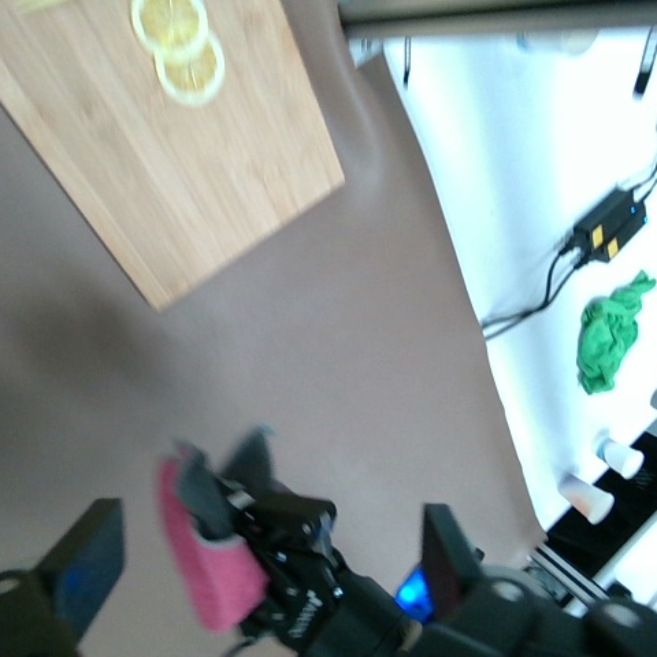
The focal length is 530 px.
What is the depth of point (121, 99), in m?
0.420
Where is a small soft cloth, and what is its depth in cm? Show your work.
Pixel: (608, 334)
Endpoints: (587, 392), (622, 287)
Span in the image = √((622 − 587)² + (392 − 287)²) = 111 px
True span ≈ 21.6 cm
Distance = focal length × true span ÷ span in the image = 530 × 21.6 ÷ 111 = 103.1 cm
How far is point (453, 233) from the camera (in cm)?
69.6
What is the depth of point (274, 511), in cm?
32.0
